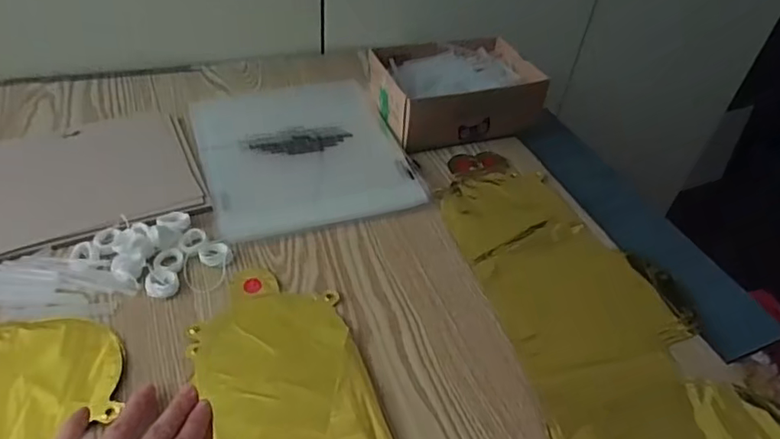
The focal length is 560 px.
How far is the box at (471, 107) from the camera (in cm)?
67.7
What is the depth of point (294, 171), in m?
0.60
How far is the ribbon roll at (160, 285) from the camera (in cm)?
46.4
